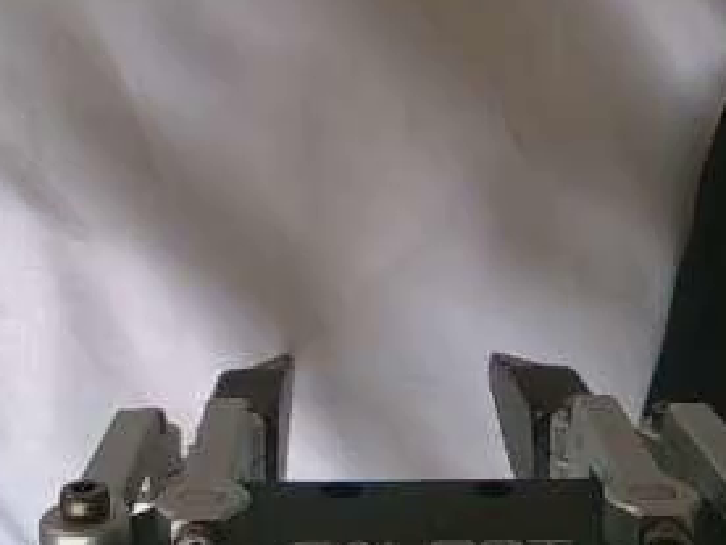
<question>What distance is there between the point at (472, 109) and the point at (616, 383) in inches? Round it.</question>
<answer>about 3 in</answer>
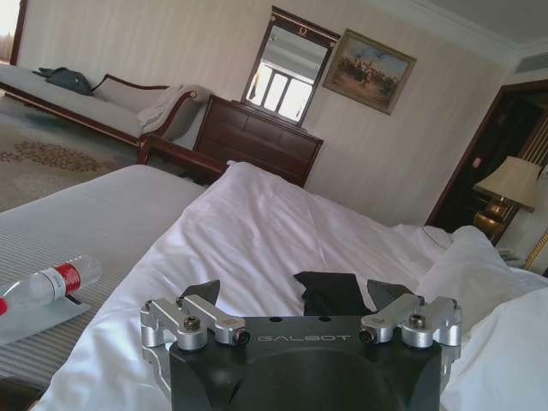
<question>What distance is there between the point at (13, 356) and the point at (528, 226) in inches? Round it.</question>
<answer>about 119 in</answer>
